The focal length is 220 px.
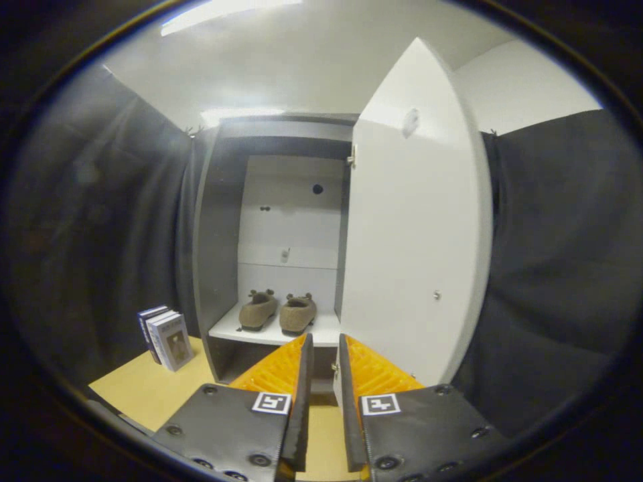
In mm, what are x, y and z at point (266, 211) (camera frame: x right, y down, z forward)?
(-189, -118, 736)

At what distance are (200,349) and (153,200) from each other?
78.0 cm

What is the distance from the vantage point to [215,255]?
528mm

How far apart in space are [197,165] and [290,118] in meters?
0.718

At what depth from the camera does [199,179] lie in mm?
945

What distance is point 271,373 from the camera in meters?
0.089

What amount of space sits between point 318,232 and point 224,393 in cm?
68.7

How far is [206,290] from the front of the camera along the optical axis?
18.36 inches

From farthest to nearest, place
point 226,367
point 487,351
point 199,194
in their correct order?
1. point 487,351
2. point 226,367
3. point 199,194

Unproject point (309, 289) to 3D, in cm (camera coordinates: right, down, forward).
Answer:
(-4.1, 18.9, 73.2)

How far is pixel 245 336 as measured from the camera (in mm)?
444

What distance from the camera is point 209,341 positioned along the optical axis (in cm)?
44.4

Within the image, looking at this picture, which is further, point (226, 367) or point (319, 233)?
point (319, 233)

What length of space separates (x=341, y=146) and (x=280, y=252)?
437mm

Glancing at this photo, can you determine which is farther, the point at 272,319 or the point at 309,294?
the point at 309,294

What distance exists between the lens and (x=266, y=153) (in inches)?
27.64

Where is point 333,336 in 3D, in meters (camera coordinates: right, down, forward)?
(0.027, 0.267, 0.490)

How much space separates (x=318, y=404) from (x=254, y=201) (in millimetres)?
805

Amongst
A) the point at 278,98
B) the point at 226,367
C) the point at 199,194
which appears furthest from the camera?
the point at 278,98

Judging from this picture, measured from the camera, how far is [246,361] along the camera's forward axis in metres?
0.576

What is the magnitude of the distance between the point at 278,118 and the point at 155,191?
70.0 cm

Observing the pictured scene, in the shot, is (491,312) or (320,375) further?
(491,312)

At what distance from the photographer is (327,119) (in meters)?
0.515
